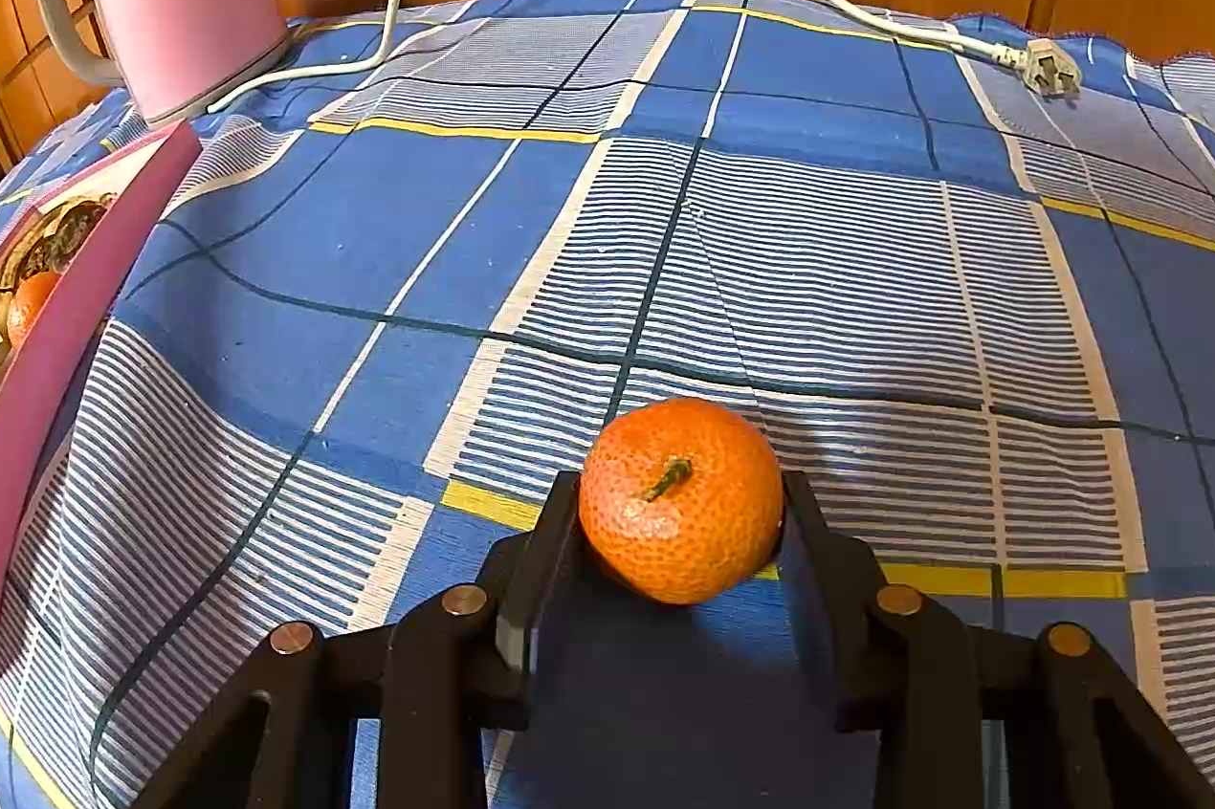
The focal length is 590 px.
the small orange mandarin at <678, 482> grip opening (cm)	3.5
